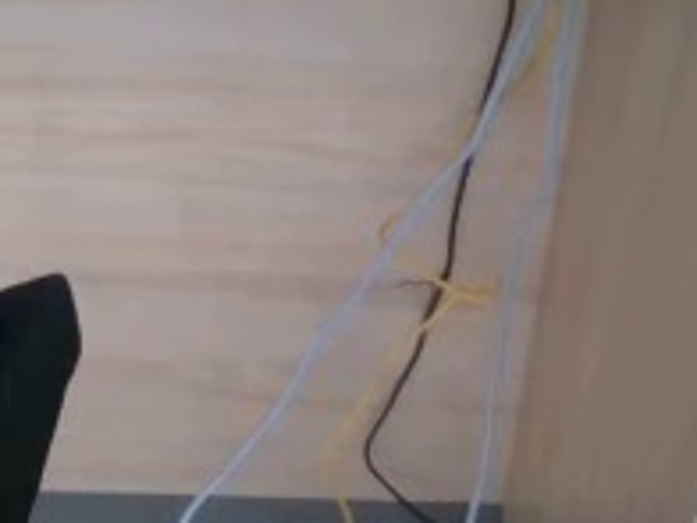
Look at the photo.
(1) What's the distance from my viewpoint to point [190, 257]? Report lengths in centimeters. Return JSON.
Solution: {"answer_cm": 104.4}
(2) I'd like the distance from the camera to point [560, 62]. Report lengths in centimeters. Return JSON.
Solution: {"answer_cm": 85.9}
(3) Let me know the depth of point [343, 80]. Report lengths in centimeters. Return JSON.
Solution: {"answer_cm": 91.4}
